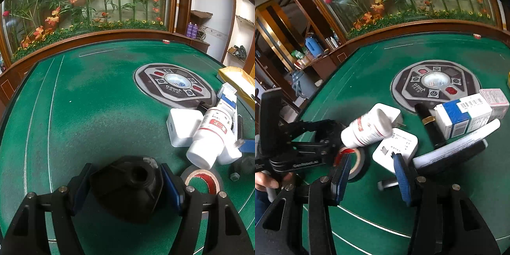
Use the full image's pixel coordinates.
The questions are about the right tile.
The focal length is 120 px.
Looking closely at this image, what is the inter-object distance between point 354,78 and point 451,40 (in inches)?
15.74

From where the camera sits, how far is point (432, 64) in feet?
0.829

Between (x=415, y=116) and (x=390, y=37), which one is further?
(x=390, y=37)

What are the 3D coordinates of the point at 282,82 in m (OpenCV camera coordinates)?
(-2.568, -1.193, 2.176)

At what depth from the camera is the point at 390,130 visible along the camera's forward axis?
147 millimetres

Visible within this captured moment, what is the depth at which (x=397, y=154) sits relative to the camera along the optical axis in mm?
117

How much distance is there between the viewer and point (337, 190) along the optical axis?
6.9cm

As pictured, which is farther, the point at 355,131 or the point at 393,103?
the point at 393,103

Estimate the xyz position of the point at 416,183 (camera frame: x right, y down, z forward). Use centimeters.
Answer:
(2.4, 3.8, 7.5)

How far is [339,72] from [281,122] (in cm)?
60.8

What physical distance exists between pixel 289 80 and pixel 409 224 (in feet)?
12.849

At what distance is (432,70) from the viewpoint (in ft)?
0.777

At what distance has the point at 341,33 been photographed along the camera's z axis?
1051 millimetres

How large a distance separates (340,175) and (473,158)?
0.495 ft

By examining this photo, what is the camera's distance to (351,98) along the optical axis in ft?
0.922

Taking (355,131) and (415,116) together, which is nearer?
(355,131)

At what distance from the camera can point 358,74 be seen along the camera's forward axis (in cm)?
35.3
